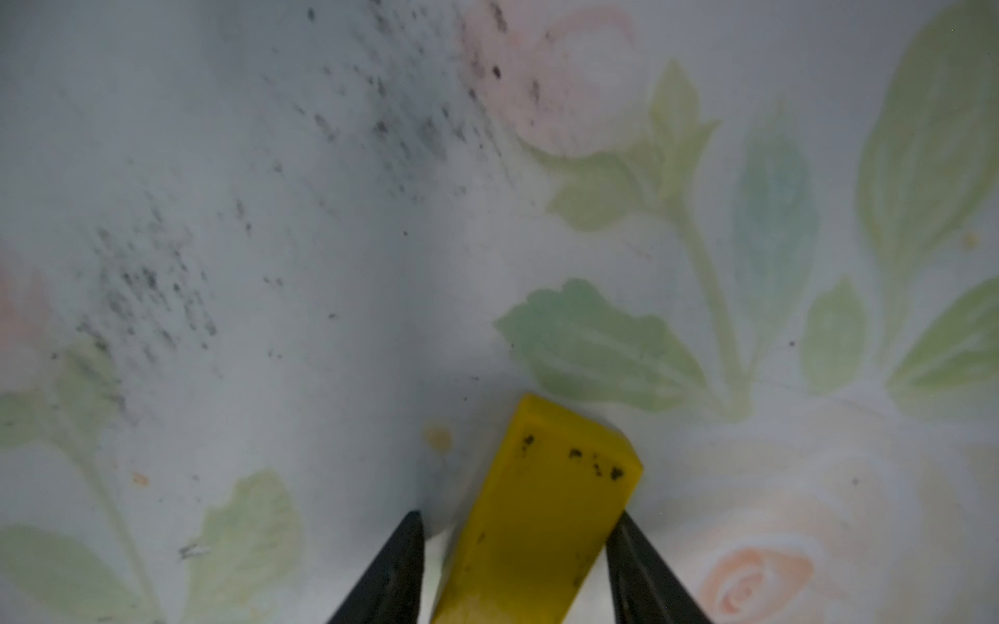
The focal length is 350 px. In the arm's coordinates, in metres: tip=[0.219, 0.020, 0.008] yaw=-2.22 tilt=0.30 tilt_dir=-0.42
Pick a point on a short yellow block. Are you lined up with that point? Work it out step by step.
Short yellow block: at (563, 464)
Spot straight below the gripper: (503, 520)
Error right in the image ≈ 0.014 m
Error up in the image ≈ 0.023 m
Image right, in the arm's axes = (cos(yaw), sin(yaw)) = (cos(-2.22), sin(-2.22)) = (-0.605, -0.797)
Image up, in the arm's axes = (-sin(yaw), cos(yaw)) = (0.797, -0.605)
Move = error right * image right + error up * image up = 0.014 * (-0.605, -0.797) + 0.023 * (0.797, -0.605) = (0.010, -0.025) m
Target = tip + move = (0.219, 0.020) + (0.010, -0.025) = (0.229, -0.005) m
Distance to move = sqrt(0.010^2 + (-0.025)^2) = 0.027 m
Lined up (within 0.02 m)? 0.027 >= 0.02, so no
